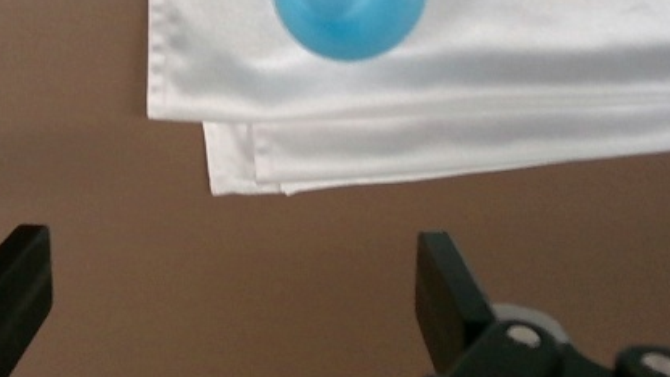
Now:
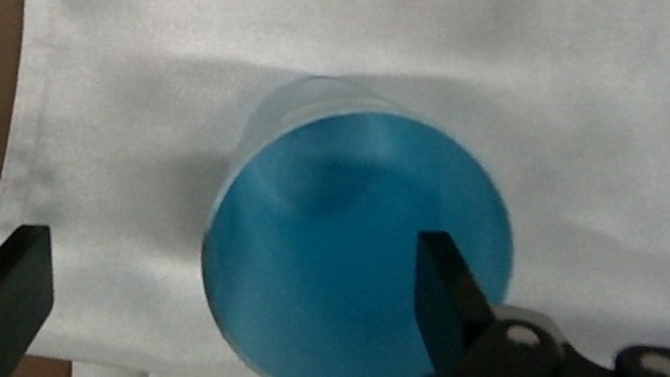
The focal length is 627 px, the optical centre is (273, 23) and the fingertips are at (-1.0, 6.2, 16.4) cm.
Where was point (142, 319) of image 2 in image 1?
[243, 89]
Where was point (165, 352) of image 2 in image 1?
[259, 108]
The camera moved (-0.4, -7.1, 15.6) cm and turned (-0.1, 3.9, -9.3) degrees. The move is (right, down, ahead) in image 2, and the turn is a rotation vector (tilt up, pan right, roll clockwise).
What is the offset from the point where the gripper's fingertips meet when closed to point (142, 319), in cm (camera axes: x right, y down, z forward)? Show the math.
In image 1: (243, 89)
Lens distortion: small
With the camera's turn undone = (243, 89) rotated by (0.1, -3.9, 9.3) degrees = (190, 79)
Shift in y = 79 - 319 = -240 px
Pixels from centre = 79 - 23 = 56 px
Depth = (focal length * move down - pixels from centre * move ahead) / shift = (627 * (-7.1) - 56 * 15.6) / (-240) = (-4451.7 - 873.6) / (-240) = -5325.3 / (-240) = 22.2 cm
Right of the camera = (x - centre x) * depth / focal length = (142 - 273) * 22.2 / 627 = -4.6 cm
Down from the camera = (y - centre y) * depth / focal length = (319 - 23) * 22.2 / 627 = 10.5 cm
Offset = (right, down, depth) - fingertips = (-4.6, 10.5, 22.2) - (-1.0, 6.2, 16.4) = (-3.6, 4.3, 5.8) cm
Between the fingers? no
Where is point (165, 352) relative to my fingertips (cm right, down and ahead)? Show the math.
In image 1: (259, 108)
Lens distortion: small
With the camera's turn undone = (259, 108) rotated by (0.1, -3.9, 9.3) degrees = (203, 100)
Shift in y = 100 - 352 = -252 px
Pixels from centre = 100 - 23 = 77 px
Depth = (focal length * move down - pixels from centre * move ahead) / shift = (627 * (-7.1) - 77 * 15.6) / (-252) = (-4451.7 - 1201.2) / (-252) = -5652.9 / (-252) = 22.4 cm
Right of the camera ≈ -3.9 cm
Down from the camera ≈ 11.9 cm
Offset = (right, down, depth) - fingertips = (-3.9, 11.9, 22.4) - (-1.0, 6.2, 16.4) = (-2.9, 5.7, 6.0) cm
Between the fingers? no
